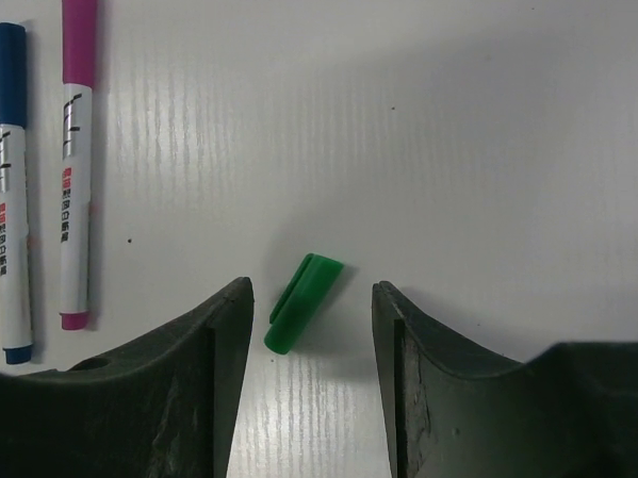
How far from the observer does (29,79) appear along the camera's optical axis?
7.05 inches

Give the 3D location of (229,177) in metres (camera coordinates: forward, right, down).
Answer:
(0.166, -0.035, -0.024)

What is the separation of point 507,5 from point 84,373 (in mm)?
167

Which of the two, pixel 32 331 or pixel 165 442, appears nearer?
pixel 165 442

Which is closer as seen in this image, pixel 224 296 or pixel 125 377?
pixel 125 377

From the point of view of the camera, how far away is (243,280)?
0.473ft

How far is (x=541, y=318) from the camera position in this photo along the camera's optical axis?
0.486 feet

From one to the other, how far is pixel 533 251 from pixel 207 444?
4.81 inches

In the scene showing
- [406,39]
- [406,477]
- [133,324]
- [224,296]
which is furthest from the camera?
[133,324]

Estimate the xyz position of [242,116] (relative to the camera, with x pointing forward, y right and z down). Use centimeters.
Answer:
(16.4, -3.0, -4.8)

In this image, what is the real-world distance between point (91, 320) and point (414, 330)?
146 millimetres

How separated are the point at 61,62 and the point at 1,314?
10.9 centimetres

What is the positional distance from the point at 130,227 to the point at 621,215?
0.610ft

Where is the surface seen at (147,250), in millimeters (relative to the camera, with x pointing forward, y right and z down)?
(173, -70, 5)

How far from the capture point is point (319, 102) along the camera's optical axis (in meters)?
0.159

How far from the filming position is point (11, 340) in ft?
0.580

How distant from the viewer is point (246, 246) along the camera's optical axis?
0.544 feet

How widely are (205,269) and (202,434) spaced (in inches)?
3.35

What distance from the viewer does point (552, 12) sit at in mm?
143

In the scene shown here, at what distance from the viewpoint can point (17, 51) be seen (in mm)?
174

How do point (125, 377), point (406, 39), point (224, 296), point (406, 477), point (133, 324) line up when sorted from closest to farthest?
1. point (125, 377)
2. point (406, 477)
3. point (224, 296)
4. point (406, 39)
5. point (133, 324)

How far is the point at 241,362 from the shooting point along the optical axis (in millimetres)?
131

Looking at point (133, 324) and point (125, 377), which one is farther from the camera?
point (133, 324)
